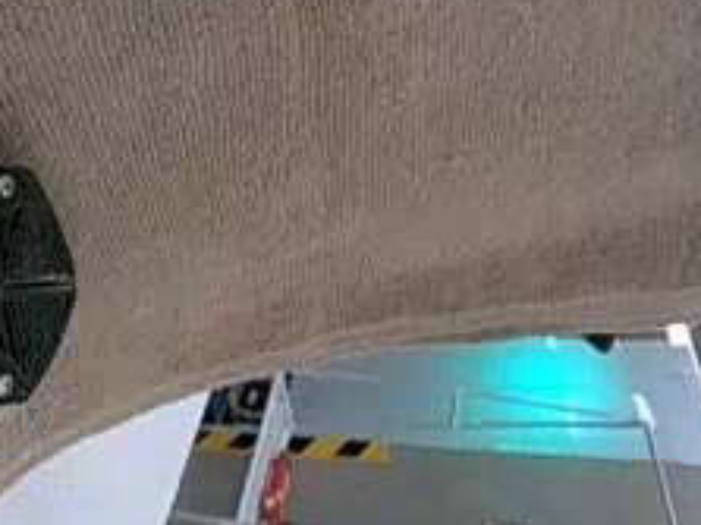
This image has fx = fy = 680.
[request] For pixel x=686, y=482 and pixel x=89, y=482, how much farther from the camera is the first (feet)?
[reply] About 5.8 ft.
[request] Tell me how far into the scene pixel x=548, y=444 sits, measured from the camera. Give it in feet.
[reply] Depth: 7.4 ft.
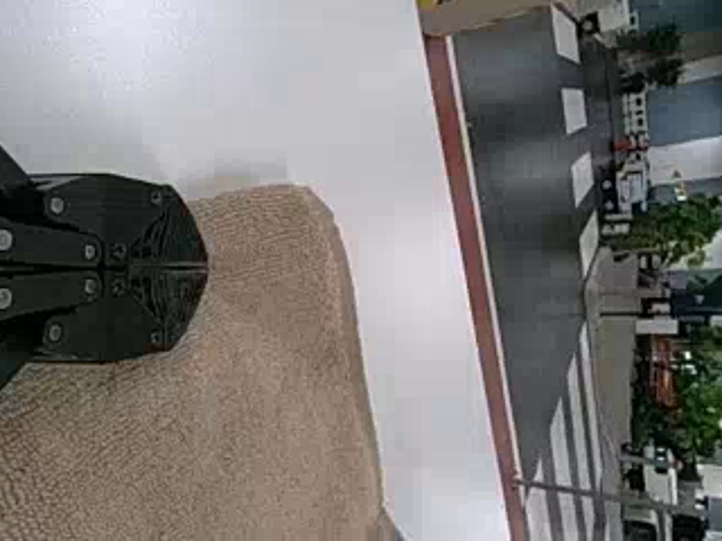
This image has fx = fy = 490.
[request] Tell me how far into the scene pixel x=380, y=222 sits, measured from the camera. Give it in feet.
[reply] Depth: 1.2 ft.
